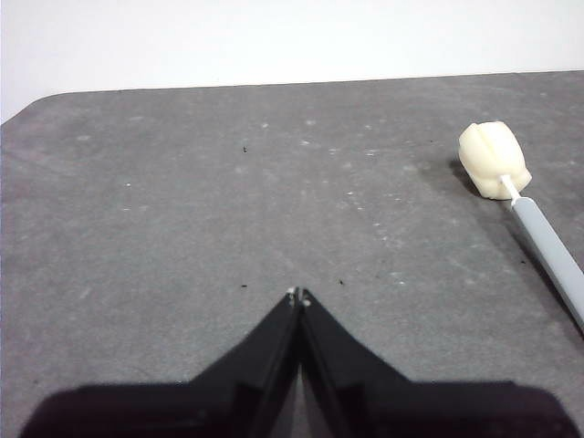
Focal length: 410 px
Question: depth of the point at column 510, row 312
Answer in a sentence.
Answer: The point at column 510, row 312 is at a depth of 28 cm.

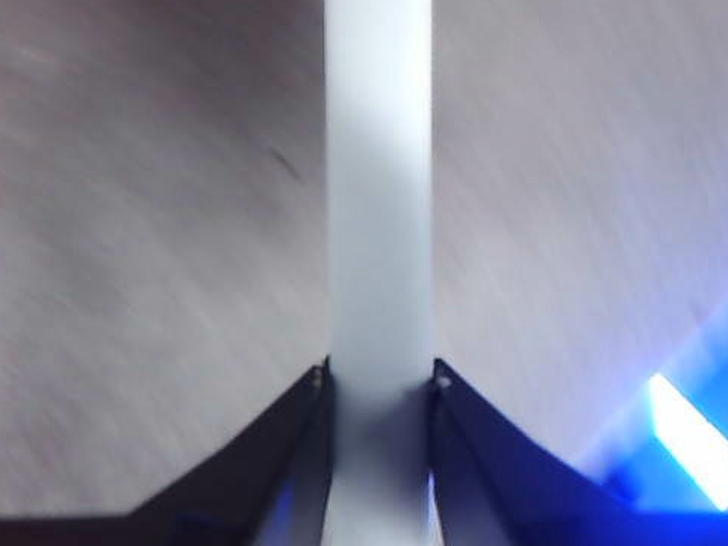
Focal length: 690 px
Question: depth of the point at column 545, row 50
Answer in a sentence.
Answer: The point at column 545, row 50 is at a depth of 24 cm.

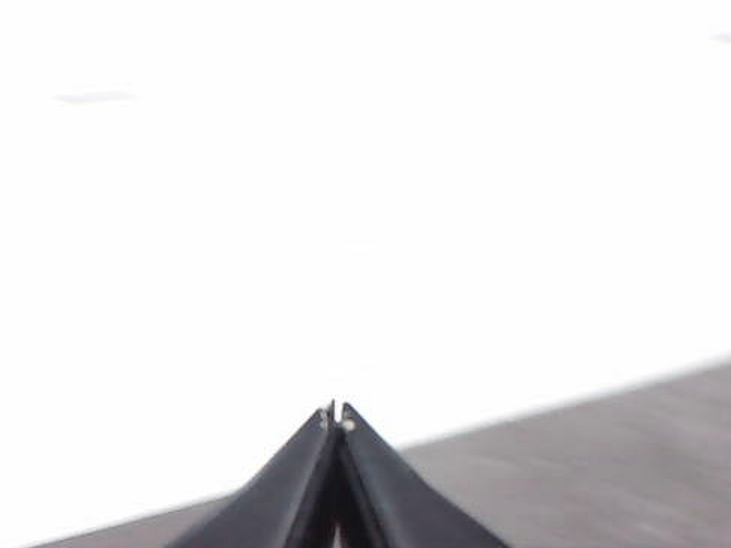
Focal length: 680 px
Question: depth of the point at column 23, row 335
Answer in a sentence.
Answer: The point at column 23, row 335 is at a depth of 70 cm.

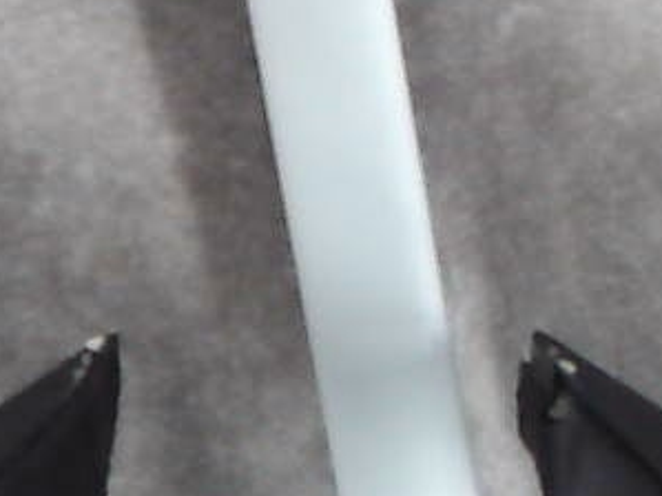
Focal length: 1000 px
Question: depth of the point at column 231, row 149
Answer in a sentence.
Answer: The point at column 231, row 149 is at a depth of 15 cm.

